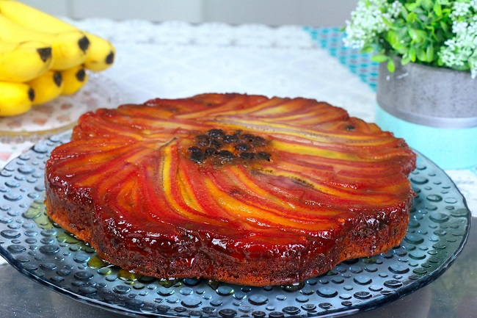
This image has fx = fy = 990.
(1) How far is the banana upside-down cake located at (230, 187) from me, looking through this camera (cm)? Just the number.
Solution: 68.5
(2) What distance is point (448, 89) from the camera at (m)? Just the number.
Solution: 0.821
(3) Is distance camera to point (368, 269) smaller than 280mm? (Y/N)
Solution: N
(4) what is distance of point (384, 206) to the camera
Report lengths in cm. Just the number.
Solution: 67.6
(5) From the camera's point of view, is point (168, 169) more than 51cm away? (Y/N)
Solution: Y
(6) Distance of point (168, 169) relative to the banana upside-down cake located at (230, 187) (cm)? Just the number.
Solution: 5.1
